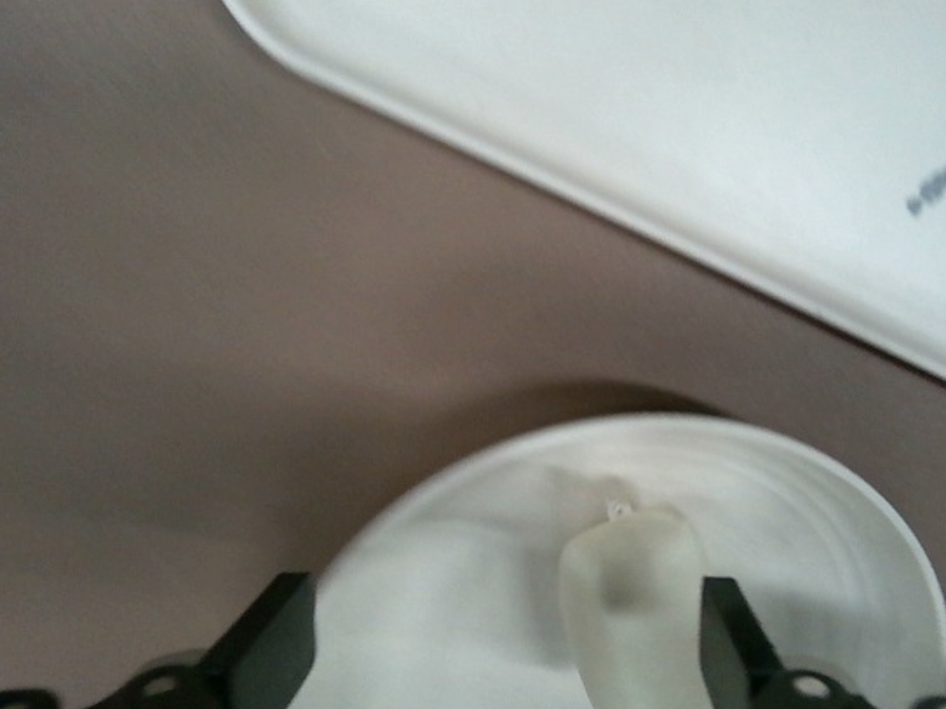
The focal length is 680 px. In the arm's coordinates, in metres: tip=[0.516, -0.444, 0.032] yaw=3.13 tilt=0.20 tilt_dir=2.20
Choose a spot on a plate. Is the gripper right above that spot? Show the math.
Plate: pixel (858, 546)
Where the gripper would land: (500, 557)
Gap right in the image ~ 0.105 m
Gap up in the image ~ -0.002 m
Image right, in the arm's axes = (cos(yaw), sin(yaw)) = (cos(3.13), sin(3.13)) = (-1.000, 0.012)
Image up, in the arm's axes = (-sin(yaw), cos(yaw)) = (-0.012, -1.000)
Move = gap right * image right + gap up * image up = 0.105 * (-1.000, 0.012) + (-0.002) * (-0.012, -1.000) = (-0.105, 0.003) m
New position = tip + move = (0.516, -0.444) + (-0.105, 0.003) = (0.411, -0.441) m
Distance to move = sqrt((-0.105)**2 + 0.003**2) = 0.105 m
Lined up (within 0.02 m)? 0.105 >= 0.02, so no
